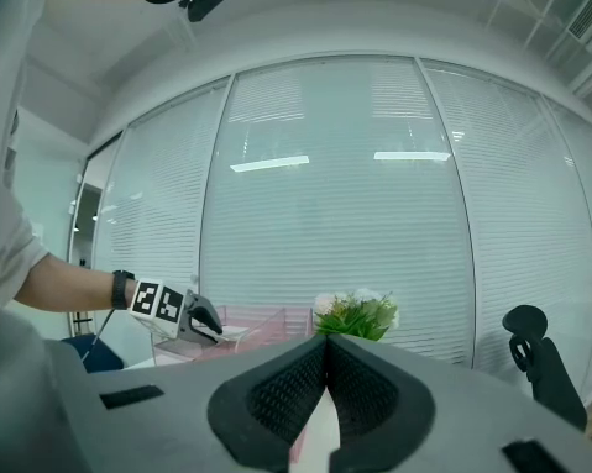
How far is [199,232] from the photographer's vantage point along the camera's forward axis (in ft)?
2.593

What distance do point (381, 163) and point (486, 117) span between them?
2.443 ft

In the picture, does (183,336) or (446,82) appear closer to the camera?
(183,336)

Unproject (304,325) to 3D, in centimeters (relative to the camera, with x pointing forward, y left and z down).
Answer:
(59.6, -2.3, 30.0)

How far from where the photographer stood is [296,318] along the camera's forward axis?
61.2cm

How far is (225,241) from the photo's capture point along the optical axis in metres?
0.760

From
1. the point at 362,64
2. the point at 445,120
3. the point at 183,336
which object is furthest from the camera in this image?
the point at 362,64

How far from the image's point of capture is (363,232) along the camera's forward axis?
25.09 inches

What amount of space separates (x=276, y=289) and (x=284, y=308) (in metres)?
0.079

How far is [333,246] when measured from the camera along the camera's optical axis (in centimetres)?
65.6

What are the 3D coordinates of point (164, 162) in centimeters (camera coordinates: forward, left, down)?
(96.7, 77.5, -42.2)

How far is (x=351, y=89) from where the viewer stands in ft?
2.520

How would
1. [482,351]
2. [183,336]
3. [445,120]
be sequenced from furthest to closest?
[445,120] → [482,351] → [183,336]

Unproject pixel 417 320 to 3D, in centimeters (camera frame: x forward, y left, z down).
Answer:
(53.7, -41.7, 30.3)

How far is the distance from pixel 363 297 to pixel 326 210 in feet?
1.152

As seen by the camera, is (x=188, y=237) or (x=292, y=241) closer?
(x=292, y=241)

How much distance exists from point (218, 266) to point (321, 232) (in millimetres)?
441

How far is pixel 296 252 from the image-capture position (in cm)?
68.4

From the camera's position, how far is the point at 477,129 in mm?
581

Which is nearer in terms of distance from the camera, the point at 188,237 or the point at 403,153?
the point at 403,153

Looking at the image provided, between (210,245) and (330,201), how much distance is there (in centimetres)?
52.5

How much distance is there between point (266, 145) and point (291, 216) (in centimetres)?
36.8

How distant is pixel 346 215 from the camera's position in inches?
26.09
